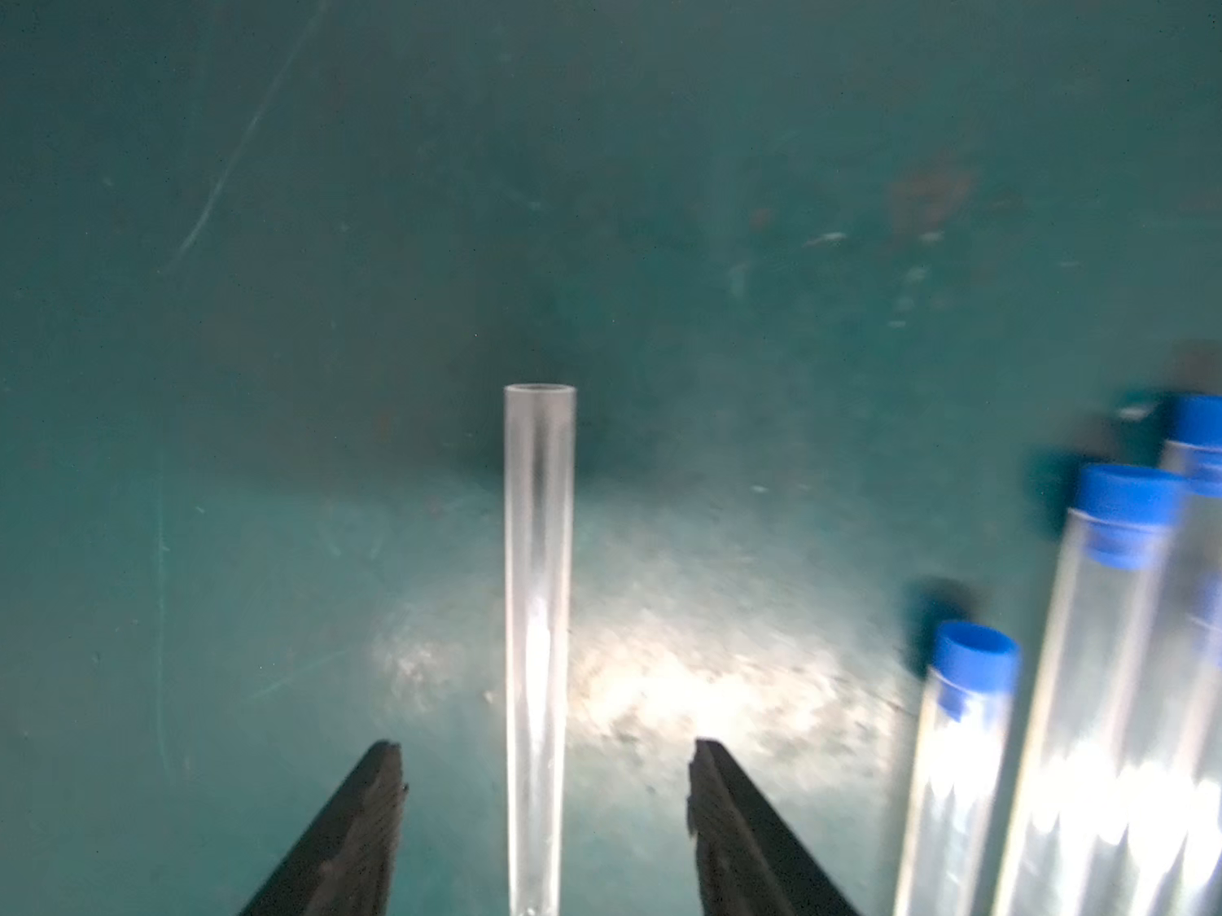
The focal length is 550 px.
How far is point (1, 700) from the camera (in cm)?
14.9
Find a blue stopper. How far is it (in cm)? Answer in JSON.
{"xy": [1132, 500], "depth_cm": 11.8}
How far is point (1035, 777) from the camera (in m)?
0.143
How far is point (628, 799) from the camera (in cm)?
14.9
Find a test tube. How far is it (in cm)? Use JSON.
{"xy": [540, 405], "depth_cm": 12.6}
